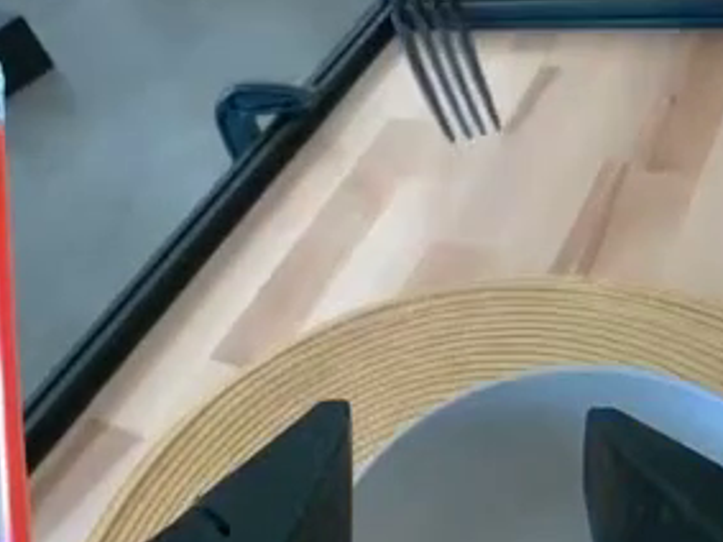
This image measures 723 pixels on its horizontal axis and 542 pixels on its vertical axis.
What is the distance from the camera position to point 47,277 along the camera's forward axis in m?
2.135

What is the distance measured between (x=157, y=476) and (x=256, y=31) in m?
2.596

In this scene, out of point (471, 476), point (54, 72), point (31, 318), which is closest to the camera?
point (471, 476)

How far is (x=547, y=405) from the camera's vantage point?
0.298 metres

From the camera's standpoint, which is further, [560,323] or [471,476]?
[560,323]

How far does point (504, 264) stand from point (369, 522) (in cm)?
19.0

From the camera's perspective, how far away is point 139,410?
1.460ft

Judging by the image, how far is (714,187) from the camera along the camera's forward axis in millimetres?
432

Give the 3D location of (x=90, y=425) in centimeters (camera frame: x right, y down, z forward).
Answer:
(-14.5, 8.3, 44.8)

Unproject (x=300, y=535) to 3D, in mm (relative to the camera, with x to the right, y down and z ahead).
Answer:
(-5, 23, 72)

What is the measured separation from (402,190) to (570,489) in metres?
0.248

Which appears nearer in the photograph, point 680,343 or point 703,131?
point 680,343

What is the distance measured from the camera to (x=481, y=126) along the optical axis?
0.528m

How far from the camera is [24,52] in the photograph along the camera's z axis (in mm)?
3035

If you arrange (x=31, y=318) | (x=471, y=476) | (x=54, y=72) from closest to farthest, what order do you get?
(x=471, y=476)
(x=31, y=318)
(x=54, y=72)

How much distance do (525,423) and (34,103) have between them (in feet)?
9.683

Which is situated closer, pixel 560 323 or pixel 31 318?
pixel 560 323

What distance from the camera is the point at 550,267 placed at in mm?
428

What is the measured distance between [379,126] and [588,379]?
0.325 meters

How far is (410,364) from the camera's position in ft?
1.329

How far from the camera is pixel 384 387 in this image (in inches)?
15.72

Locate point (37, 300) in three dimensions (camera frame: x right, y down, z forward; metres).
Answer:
(-0.796, 0.074, 2.072)

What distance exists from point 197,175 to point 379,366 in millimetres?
1938
